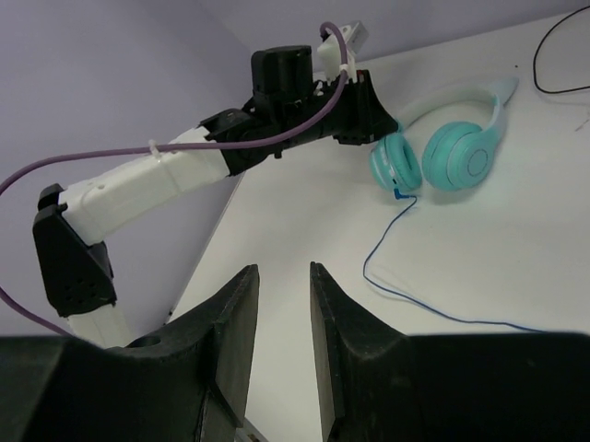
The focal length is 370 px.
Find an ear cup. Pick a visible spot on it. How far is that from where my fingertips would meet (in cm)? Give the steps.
Where the fingertips would meet: at (284, 270), depth ≈ 14.9 cm
Ear cup: at (437, 163), depth ≈ 42.7 cm
Forward = object depth − fingertip depth = 42.7 − 14.9 = 27.8 cm
Right of the fingertips ≈ 17.0 cm
Down from the fingertips ≈ -9.0 cm
Total distance = √(forward² + right² + down²) = √(27.8² + 17.0² + (-9.0)²) = 33.8 cm
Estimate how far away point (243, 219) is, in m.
0.79
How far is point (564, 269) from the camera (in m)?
0.36
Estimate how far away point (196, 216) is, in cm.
88.7
